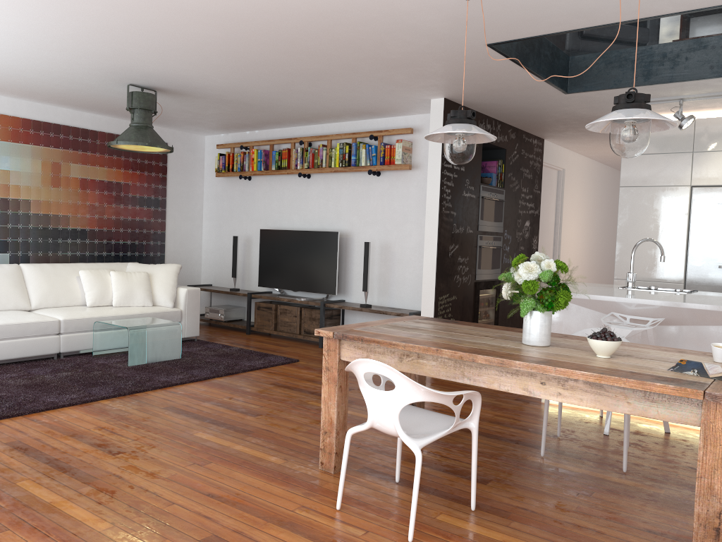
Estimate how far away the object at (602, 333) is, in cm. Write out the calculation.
Opposite edges: (587, 335), (621, 339)
Physical size ≈ 15.0 cm
Size in pixels = √((621 − 587)² + (339 − 335)²) = 34 px
Focal length ≈ 630 px
Distance = focal length × physical size ÷ size in pixels = 630 × 15.0 ÷ 34 = 277.9 cm
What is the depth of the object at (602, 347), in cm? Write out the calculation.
Opposite edges: (587, 339), (621, 342)
Physical size ≈ 15.2 cm
Size in pixels = √((621 − 587)² + (342 − 339)²) = 34 px
Distance = focal length × physical size ÷ size in pixels = 630 × 15.2 ÷ 34 = 281.6 cm
